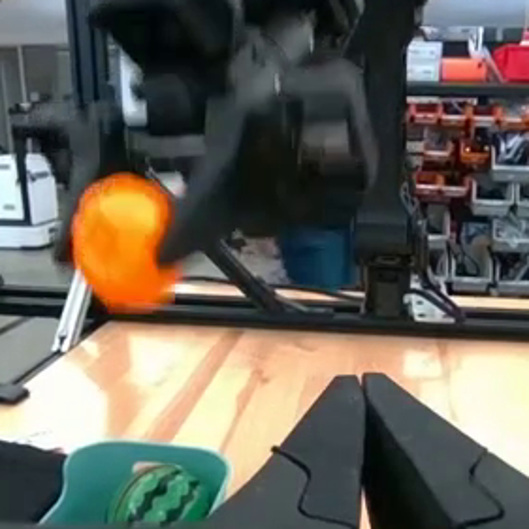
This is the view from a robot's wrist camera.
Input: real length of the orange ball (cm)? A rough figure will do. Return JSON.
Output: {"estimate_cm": 6}
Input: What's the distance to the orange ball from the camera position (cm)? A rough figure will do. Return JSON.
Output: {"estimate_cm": 25}
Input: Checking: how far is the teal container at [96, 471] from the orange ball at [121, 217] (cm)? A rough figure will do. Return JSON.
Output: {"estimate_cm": 20}
